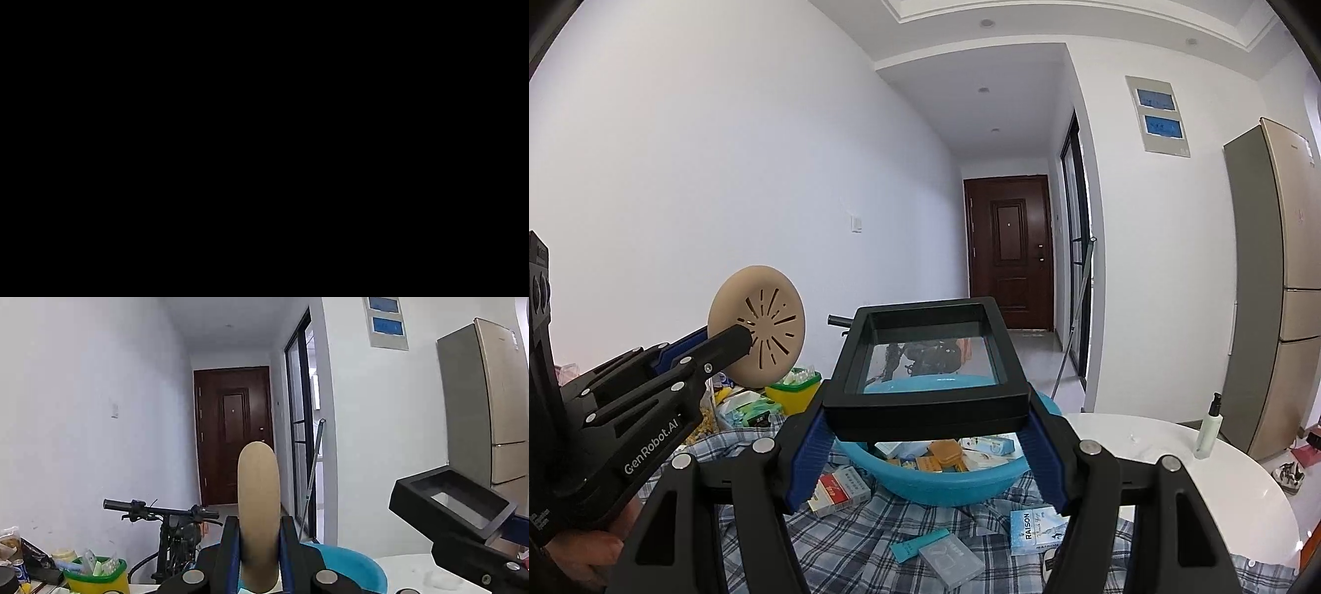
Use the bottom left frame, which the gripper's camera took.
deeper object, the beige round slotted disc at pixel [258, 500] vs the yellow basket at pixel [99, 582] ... yellow basket
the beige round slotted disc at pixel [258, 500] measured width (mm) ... 18
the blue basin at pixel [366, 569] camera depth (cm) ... 44.0
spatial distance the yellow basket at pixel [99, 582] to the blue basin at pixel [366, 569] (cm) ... 50.8
